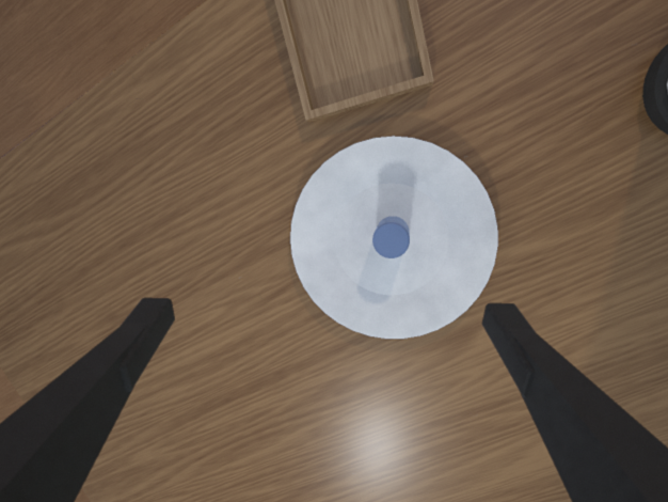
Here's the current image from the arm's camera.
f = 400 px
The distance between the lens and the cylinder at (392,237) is 0.349m.
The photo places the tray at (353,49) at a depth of 0.368m.
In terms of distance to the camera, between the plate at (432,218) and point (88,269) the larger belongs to point (88,269).
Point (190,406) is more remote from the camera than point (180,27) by 0.089m.
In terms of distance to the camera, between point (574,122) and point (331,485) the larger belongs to point (331,485).
